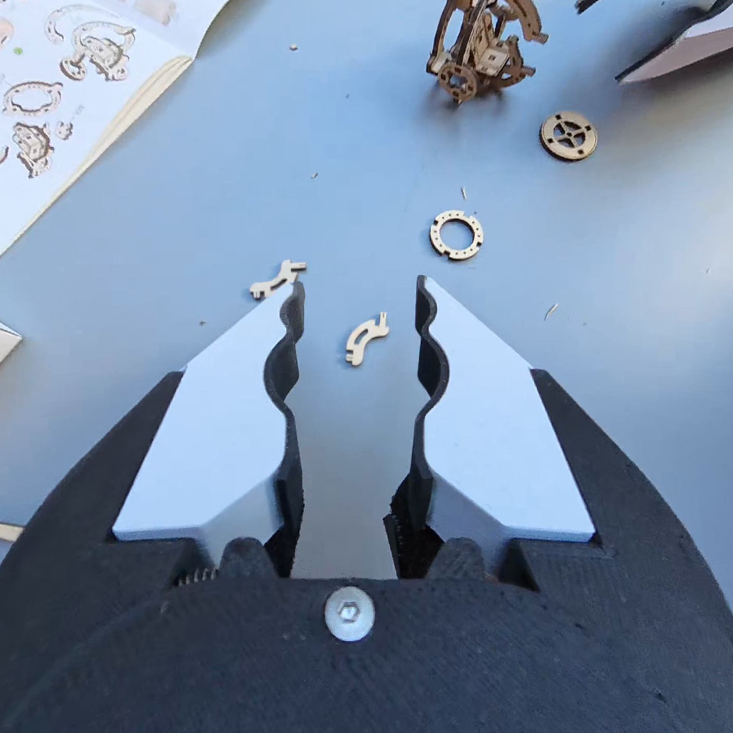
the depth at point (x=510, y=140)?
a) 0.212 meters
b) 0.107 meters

a) 0.212 meters

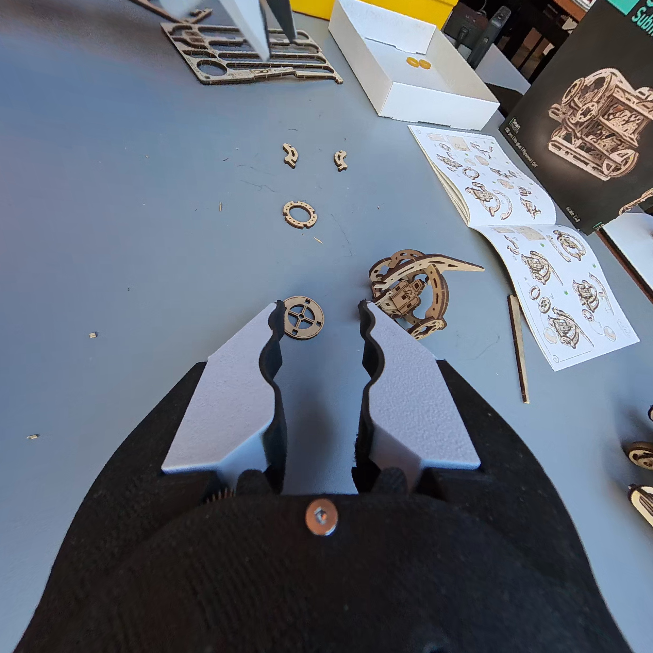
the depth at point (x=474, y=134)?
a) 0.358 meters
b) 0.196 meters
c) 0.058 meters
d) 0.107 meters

a) 0.358 meters

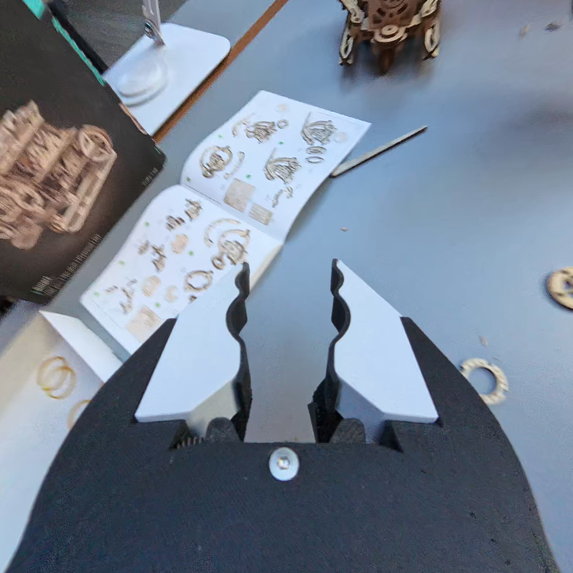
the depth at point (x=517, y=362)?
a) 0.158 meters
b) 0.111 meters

a) 0.158 meters

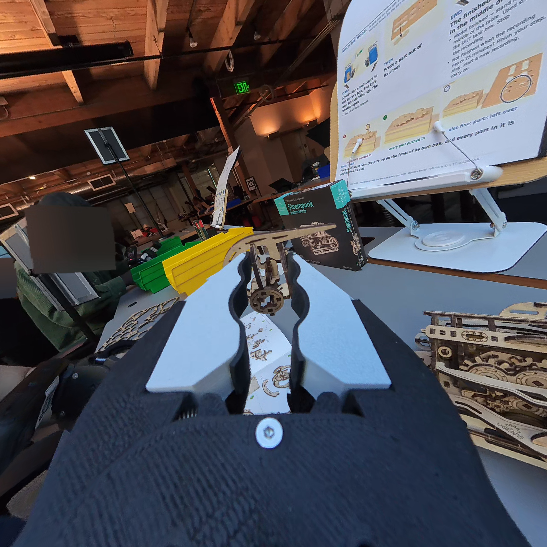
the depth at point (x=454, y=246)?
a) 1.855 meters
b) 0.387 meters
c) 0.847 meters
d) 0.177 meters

b) 0.387 meters

